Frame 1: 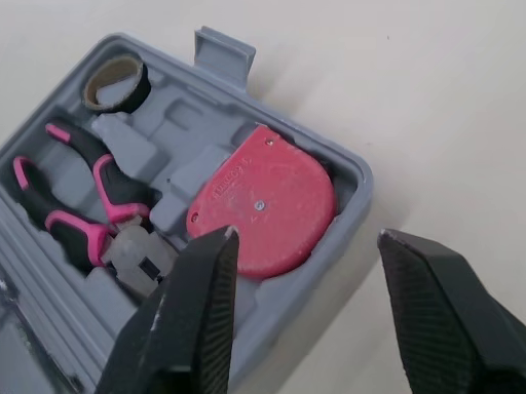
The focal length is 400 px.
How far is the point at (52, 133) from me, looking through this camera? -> 24.1 centimetres
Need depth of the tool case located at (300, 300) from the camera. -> 15.0 centimetres
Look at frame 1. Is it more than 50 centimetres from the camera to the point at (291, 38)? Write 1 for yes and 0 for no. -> 0
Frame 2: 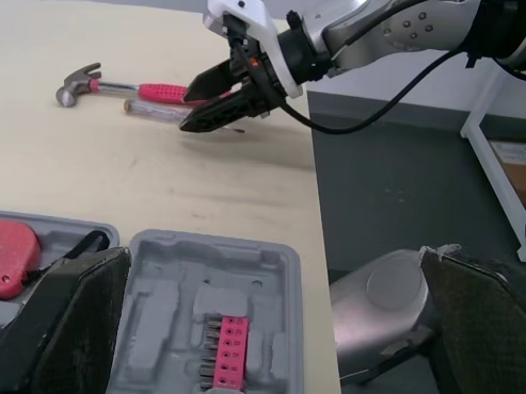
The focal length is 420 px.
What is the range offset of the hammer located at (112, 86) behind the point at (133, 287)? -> 17.4 centimetres
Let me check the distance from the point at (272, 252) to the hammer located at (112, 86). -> 26.9 centimetres
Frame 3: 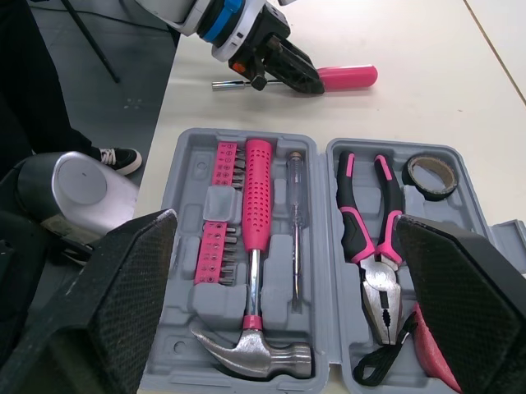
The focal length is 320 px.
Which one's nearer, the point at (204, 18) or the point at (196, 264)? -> The point at (196, 264)
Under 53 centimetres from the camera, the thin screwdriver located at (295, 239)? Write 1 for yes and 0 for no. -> 1
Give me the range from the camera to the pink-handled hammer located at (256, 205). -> 24.1 centimetres
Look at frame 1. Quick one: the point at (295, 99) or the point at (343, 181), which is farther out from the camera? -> The point at (295, 99)
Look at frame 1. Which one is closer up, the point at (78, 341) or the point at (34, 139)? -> The point at (78, 341)
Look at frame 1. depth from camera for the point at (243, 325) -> 15.3 centimetres
